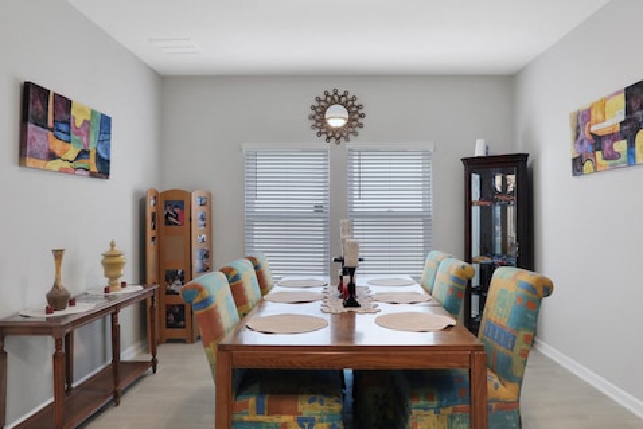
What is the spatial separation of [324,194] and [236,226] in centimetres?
97

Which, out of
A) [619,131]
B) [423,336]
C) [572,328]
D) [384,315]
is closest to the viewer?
[423,336]

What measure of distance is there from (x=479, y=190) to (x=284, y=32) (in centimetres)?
233

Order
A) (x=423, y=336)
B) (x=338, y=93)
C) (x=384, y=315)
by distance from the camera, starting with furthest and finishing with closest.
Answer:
(x=338, y=93) > (x=384, y=315) > (x=423, y=336)

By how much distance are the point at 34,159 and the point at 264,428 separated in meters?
2.06

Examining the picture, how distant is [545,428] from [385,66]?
131 inches

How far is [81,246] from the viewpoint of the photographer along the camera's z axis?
11.2 feet

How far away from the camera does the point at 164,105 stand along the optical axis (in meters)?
4.99

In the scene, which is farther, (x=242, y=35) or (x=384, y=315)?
(x=242, y=35)

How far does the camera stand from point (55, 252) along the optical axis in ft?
8.90

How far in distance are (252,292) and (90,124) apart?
173 cm

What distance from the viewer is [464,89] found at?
16.1 feet

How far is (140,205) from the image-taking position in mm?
4416

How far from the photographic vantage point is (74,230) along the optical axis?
3320mm

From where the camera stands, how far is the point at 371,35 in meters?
3.82

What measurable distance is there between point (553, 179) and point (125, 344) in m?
3.92

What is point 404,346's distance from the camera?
1.82 meters

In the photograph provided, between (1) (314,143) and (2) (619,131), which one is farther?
(1) (314,143)

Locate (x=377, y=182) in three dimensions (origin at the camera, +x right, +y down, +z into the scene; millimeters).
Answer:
(579, -333, 4957)

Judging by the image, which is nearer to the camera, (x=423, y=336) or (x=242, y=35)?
(x=423, y=336)

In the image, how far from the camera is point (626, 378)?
2999 millimetres

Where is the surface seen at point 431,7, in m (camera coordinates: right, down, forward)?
(0.75, -1.42, 3.30)

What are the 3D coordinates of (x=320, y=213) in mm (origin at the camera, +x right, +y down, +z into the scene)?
(-5, -13, 4995)
